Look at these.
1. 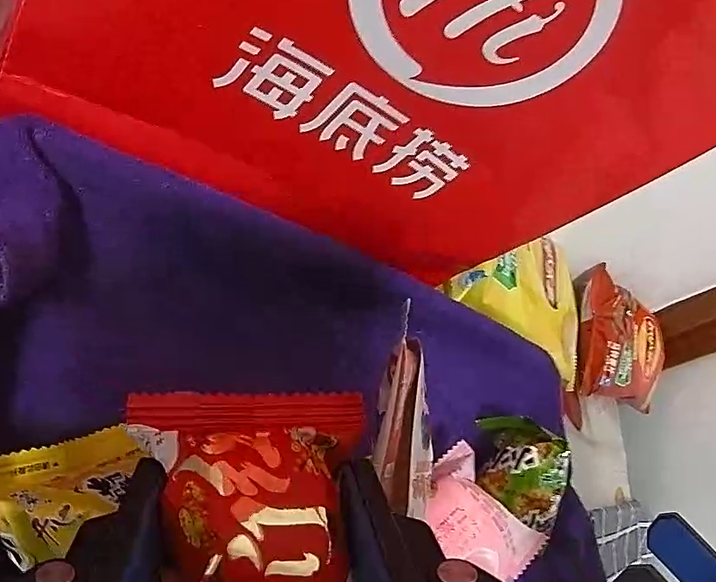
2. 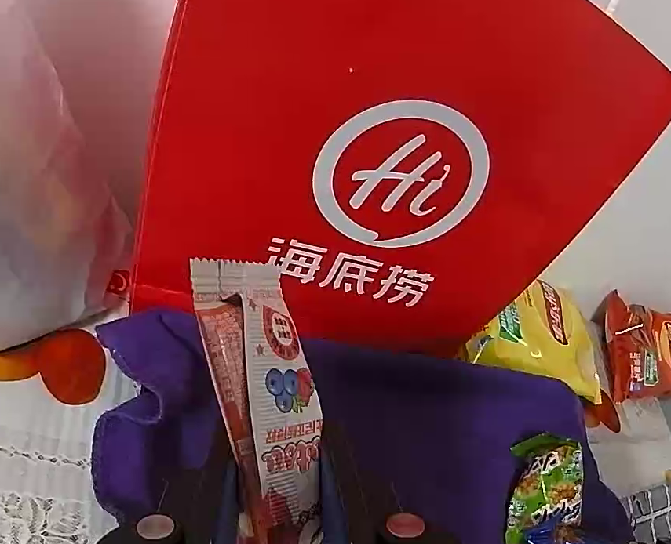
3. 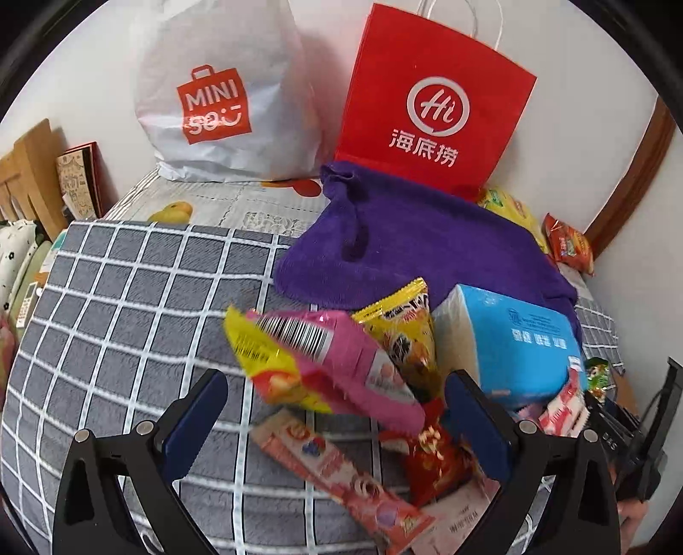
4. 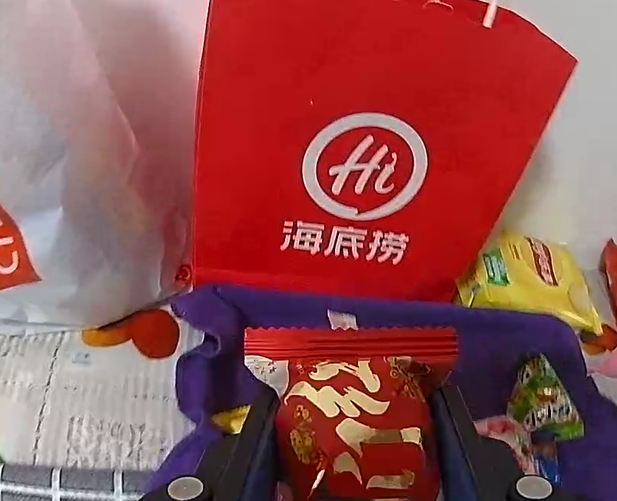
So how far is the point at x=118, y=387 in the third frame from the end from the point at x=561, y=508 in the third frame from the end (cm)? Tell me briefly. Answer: It comes to 29.5 cm.
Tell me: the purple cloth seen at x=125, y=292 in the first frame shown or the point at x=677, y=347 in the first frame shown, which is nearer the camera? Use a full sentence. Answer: That would be the purple cloth seen at x=125, y=292 in the first frame shown.
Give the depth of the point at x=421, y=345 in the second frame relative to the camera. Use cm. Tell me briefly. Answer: About 31.4 cm.
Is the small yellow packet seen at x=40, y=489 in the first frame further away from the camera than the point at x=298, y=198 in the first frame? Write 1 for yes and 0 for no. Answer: 0
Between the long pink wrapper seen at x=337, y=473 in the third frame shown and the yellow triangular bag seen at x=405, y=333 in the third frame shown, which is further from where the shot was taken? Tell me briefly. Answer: The yellow triangular bag is further.
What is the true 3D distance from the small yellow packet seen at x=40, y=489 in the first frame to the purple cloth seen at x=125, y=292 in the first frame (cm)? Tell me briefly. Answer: Approximately 8.7 cm.
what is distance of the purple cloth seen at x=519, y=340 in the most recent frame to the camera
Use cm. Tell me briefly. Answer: 40.7 cm or so.
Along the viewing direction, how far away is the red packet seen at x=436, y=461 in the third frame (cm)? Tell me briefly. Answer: The depth is 12.8 cm.
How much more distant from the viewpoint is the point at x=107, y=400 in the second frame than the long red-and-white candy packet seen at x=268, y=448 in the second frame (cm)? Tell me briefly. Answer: Approximately 14.2 cm.
